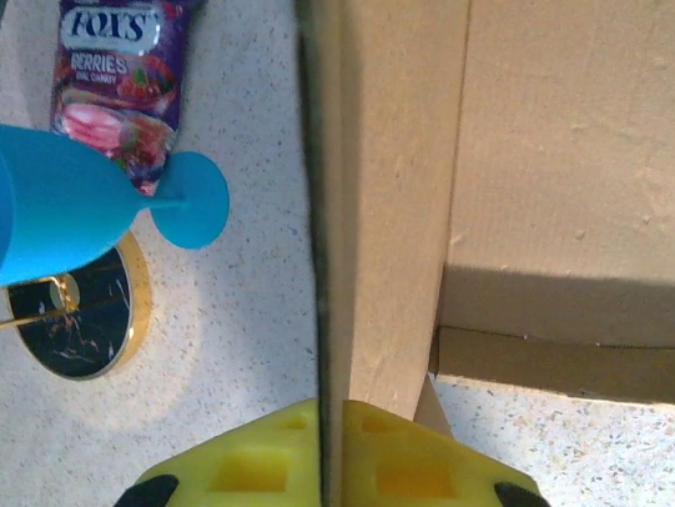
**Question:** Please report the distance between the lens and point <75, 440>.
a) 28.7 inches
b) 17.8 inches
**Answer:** b

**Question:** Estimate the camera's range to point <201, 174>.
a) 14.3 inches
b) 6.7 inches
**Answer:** a

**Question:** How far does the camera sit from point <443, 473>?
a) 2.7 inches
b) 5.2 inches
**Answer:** a

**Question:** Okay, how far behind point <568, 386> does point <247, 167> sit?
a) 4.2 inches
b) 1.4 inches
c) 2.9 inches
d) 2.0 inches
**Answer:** a

